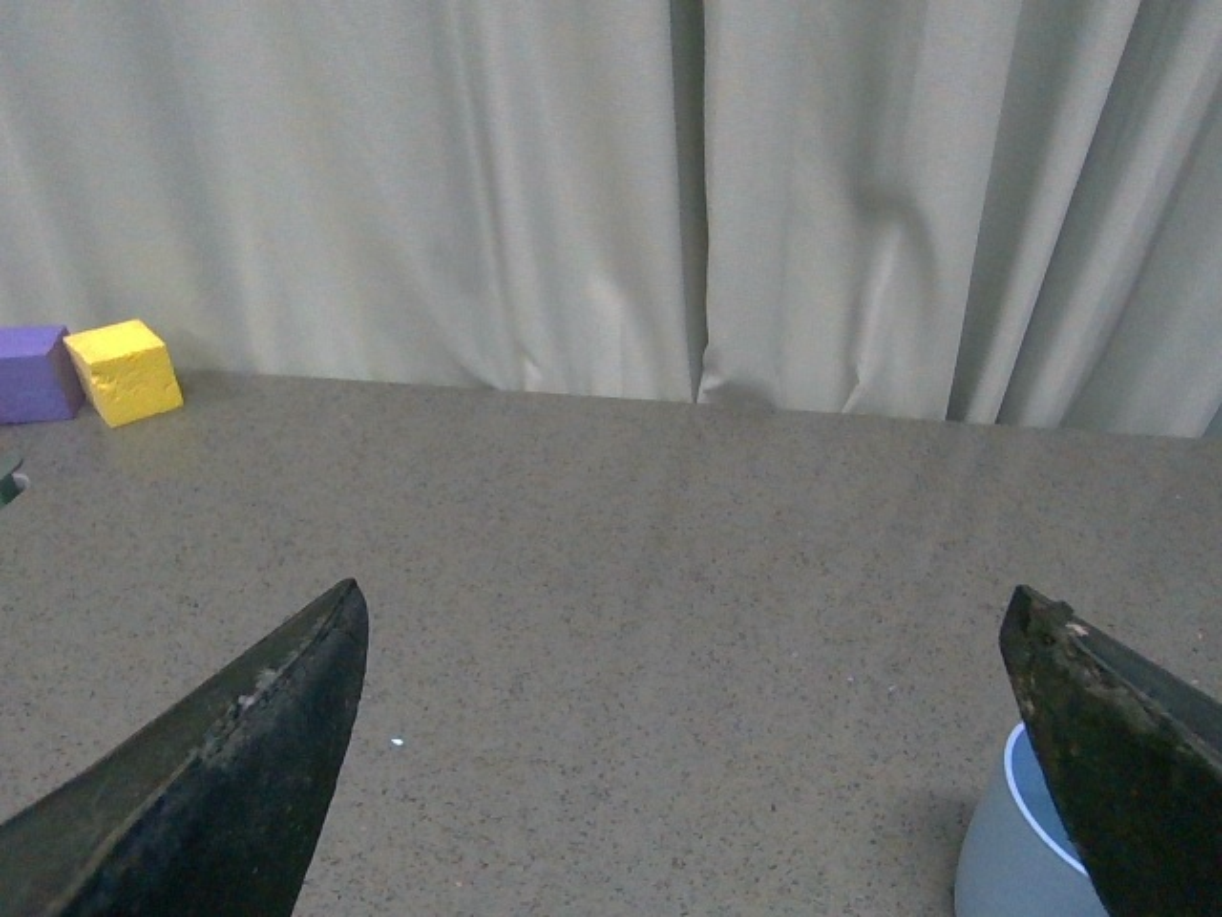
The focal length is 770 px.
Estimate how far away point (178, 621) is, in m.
0.446
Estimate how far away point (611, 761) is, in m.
0.382
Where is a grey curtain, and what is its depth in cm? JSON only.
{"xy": [669, 191], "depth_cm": 59.3}
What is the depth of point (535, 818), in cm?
35.5
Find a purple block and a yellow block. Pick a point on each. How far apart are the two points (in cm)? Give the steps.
Purple block: at (35, 373), depth ≈ 60.3 cm
Yellow block: at (125, 369), depth ≈ 61.0 cm
Difference across the image ≈ 6.8 cm
Depth difference = 61.0 - 60.3 = 0.7 cm
Total distance = √(difference across the image² + depth difference²) = √(6.8² + 0.7²) = 6.8 cm
